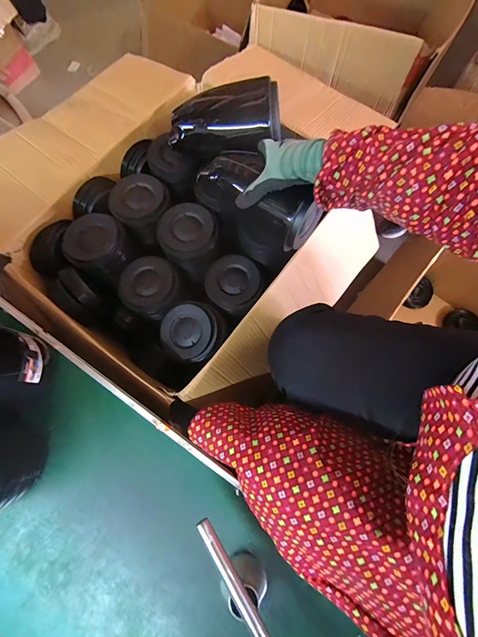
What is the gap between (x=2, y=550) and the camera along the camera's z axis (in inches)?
16.67

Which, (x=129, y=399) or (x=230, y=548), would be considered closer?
(x=230, y=548)

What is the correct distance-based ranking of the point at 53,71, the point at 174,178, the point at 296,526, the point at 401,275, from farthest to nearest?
the point at 53,71 > the point at 401,275 > the point at 174,178 > the point at 296,526

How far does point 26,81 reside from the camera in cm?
170.8

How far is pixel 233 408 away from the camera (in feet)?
1.505

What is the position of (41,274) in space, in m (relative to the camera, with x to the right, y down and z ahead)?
(-0.413, -0.091, 0.635)

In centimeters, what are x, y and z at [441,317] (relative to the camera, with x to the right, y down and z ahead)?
(87.6, -0.3, 131.1)

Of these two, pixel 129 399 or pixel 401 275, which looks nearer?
pixel 129 399

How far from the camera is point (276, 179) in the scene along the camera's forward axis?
436mm

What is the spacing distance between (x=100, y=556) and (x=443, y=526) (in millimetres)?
430

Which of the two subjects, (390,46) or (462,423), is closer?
(462,423)

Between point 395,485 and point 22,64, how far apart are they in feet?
8.064

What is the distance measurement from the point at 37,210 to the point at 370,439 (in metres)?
0.735

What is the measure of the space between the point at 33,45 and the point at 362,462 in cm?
258.9

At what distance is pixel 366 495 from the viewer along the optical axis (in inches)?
12.93

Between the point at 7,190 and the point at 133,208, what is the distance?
265 mm

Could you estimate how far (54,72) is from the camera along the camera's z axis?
6.224 feet

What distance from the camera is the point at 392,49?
2.411 feet

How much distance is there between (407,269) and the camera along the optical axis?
1.323 metres

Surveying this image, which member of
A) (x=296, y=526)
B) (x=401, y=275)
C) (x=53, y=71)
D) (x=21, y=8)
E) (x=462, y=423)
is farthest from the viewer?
(x=53, y=71)

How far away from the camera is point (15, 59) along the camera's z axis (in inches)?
63.50

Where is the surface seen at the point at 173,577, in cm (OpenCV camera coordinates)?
(-9.0, 35.7, 41.7)

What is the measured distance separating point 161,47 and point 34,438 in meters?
1.743
